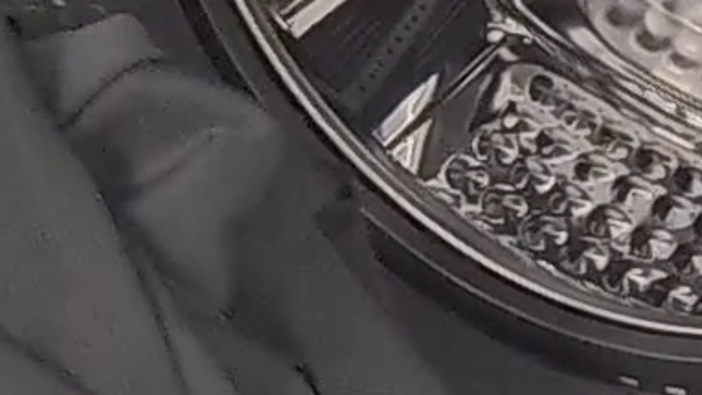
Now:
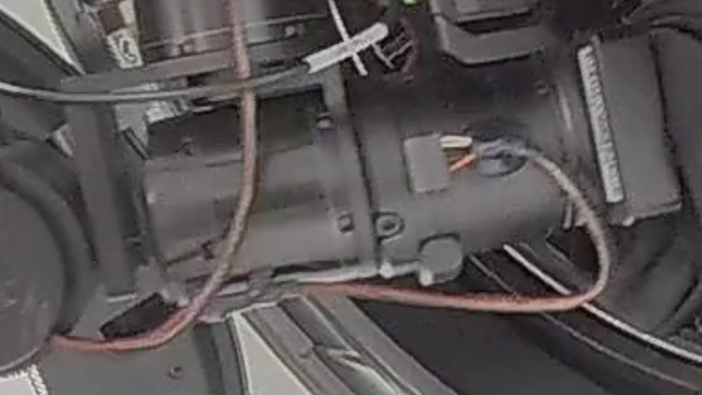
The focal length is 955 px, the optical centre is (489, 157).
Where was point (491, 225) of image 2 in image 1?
moved
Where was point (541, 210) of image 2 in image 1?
moved
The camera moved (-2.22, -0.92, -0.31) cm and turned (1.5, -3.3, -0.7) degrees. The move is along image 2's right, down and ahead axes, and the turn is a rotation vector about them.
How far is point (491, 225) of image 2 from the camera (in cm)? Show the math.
In image 1: it moved, so can't triangulate
Depth ≈ 24.0 cm
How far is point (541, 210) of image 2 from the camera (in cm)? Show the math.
In image 1: it moved, so can't triangulate
Depth ≈ 24.0 cm
